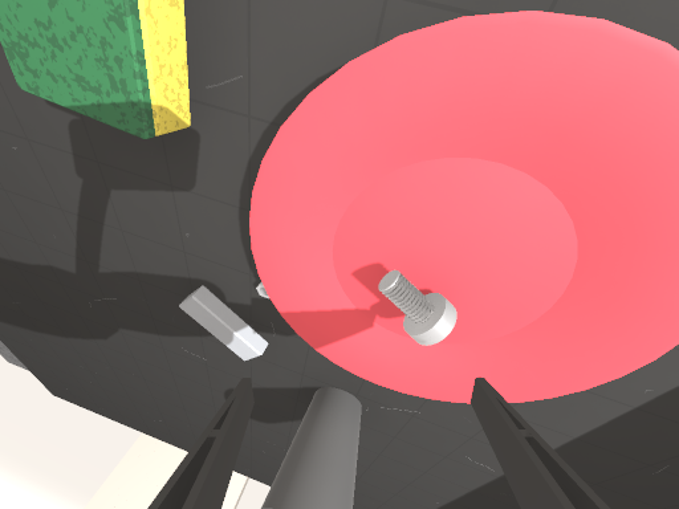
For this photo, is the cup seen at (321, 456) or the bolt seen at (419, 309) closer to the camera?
the bolt
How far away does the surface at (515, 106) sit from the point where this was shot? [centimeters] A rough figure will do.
10 centimeters
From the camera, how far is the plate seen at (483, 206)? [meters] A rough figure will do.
0.13 meters
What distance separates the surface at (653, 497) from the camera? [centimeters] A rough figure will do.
24 centimeters
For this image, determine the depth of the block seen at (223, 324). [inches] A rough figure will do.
9 inches
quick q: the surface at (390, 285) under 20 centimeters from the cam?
yes
